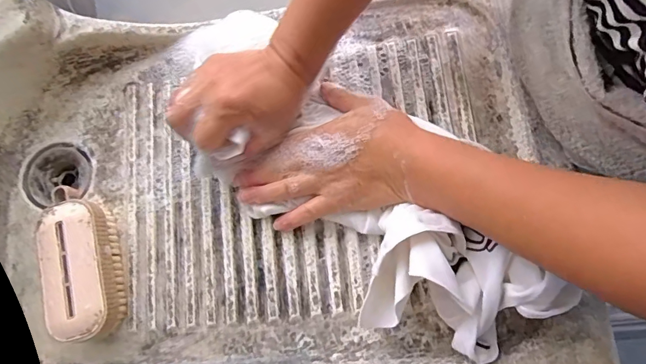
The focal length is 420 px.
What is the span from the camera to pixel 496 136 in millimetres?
369

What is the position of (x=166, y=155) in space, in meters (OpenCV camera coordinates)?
(-0.154, -0.026, 0.412)

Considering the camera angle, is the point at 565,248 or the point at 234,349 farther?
the point at 234,349

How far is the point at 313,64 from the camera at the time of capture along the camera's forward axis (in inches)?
13.56

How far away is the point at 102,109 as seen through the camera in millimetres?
440

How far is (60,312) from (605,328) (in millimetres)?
438

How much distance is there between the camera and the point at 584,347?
1.031ft

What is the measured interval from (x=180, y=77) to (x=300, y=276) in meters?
0.232

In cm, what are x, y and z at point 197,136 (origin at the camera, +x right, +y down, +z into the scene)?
(-10.1, -3.6, 33.9)

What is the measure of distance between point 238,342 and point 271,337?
30 mm

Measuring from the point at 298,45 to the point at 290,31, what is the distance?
1.3 cm

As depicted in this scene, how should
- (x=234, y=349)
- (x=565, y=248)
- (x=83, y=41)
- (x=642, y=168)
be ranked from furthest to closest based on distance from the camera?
(x=83, y=41), (x=234, y=349), (x=642, y=168), (x=565, y=248)

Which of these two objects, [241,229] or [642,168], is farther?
[241,229]

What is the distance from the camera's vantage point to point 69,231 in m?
0.370

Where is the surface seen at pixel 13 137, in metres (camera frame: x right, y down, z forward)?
(-0.315, -0.045, 0.427)

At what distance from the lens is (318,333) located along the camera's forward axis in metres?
0.359

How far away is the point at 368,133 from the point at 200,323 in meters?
0.224

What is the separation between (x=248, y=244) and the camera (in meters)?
0.380

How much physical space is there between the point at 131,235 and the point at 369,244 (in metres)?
0.228

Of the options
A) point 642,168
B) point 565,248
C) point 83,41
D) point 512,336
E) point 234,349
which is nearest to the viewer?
point 565,248

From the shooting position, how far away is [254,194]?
366 mm

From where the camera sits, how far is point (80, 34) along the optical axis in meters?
0.412
